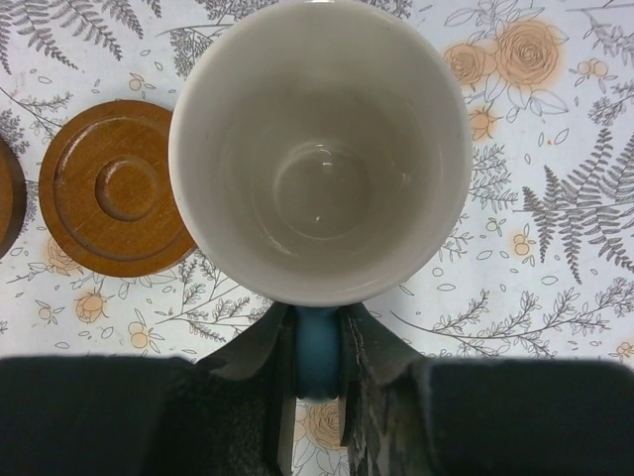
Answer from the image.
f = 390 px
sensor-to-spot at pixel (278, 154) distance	5.8 inches
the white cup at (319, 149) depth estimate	6.0 inches
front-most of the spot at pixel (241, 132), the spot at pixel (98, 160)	the spot at pixel (241, 132)
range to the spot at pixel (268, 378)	2.3 inches
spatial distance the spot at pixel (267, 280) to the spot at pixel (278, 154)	2.3 inches
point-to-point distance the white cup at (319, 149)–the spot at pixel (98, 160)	6.4 inches
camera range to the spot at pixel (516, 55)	9.7 inches
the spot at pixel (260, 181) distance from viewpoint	5.7 inches
